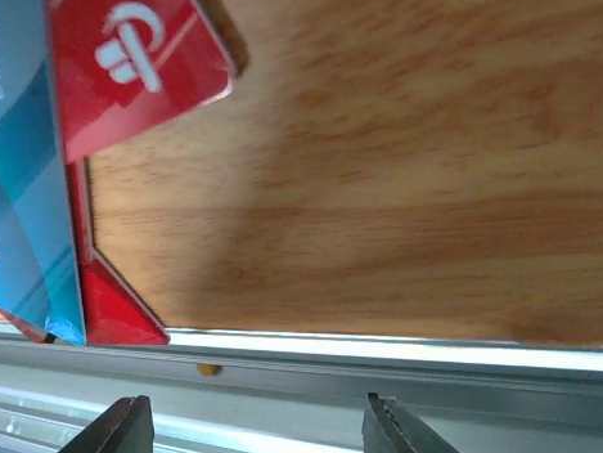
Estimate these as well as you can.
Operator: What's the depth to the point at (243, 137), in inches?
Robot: 2.4 inches
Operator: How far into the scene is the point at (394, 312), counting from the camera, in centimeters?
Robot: 7.3 centimeters
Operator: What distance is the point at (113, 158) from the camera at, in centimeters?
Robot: 7.0 centimeters
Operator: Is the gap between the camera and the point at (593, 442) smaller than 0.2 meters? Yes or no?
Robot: Yes
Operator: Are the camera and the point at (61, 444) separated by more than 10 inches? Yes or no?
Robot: No
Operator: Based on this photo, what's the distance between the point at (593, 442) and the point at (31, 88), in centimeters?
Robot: 10.6 centimeters
